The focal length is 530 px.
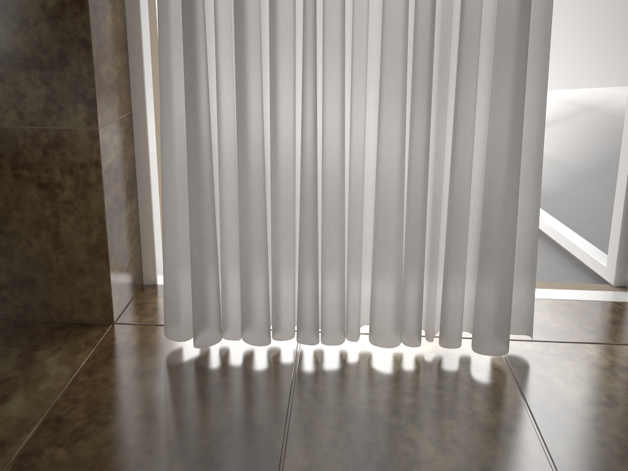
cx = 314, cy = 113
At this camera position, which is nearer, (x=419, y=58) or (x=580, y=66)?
(x=419, y=58)

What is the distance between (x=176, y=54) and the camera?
0.78m

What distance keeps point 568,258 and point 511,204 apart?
60cm

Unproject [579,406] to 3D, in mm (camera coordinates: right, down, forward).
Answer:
(377, 415, 752)

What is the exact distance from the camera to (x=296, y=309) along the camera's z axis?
893 mm

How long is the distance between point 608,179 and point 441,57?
0.59 metres

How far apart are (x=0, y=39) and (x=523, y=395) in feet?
3.18

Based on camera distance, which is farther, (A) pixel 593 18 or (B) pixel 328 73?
(A) pixel 593 18

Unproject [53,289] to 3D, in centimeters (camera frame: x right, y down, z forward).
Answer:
(-46, 31, 93)

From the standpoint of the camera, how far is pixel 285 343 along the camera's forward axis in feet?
2.91

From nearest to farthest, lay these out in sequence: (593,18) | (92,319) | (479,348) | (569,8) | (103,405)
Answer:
(103,405), (479,348), (92,319), (593,18), (569,8)

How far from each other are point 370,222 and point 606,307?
0.52 meters

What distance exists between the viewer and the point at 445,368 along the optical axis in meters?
0.83

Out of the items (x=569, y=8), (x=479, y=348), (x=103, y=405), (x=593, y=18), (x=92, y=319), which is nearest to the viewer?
(x=103, y=405)

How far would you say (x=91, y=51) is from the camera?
2.77 ft

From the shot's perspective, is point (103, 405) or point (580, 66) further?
point (580, 66)

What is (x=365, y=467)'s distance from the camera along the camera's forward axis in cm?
65

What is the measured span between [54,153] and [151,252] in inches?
11.7

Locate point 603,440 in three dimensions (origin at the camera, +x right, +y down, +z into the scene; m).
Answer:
(0.38, 0.43, 0.69)

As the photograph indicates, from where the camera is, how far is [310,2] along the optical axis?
0.75 metres

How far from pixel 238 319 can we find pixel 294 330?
0.09 metres

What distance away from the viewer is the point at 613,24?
1086 millimetres

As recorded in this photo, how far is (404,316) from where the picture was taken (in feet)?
2.77
